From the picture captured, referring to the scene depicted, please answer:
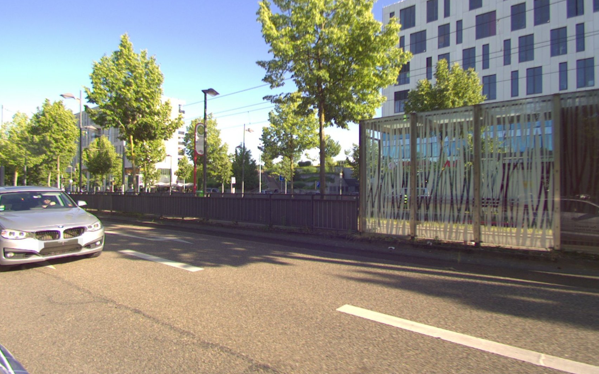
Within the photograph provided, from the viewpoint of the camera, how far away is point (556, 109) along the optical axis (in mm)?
7425

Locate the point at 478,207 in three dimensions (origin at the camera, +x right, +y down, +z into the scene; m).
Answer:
(3.33, 0.37, 6.76)

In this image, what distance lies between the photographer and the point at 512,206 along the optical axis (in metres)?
6.51

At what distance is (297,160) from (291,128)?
46.4m

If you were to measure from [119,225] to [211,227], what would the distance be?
4.62 metres

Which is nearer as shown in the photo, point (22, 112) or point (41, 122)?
point (41, 122)

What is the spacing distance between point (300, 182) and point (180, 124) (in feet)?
151

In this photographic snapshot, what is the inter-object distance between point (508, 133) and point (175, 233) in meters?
9.11

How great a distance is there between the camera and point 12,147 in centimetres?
2609

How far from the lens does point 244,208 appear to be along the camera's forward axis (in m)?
10.6

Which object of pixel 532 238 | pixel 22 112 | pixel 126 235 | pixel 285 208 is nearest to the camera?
pixel 532 238

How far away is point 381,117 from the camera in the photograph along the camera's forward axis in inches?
313

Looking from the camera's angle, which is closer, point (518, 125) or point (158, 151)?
point (518, 125)

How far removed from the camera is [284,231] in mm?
9380

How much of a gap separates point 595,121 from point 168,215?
12110 millimetres

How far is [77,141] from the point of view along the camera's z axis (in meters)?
22.3

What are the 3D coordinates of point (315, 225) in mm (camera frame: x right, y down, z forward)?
(406, 956, 8980)

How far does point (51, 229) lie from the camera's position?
7.27m

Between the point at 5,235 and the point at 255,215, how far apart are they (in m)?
5.78

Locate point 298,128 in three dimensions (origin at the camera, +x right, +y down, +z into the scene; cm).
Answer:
(-6, -384, 2376)

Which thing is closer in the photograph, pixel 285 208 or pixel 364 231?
pixel 364 231

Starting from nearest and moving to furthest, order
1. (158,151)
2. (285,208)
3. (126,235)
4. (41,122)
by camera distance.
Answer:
(285,208) < (126,235) < (41,122) < (158,151)

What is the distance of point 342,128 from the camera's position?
10491 mm
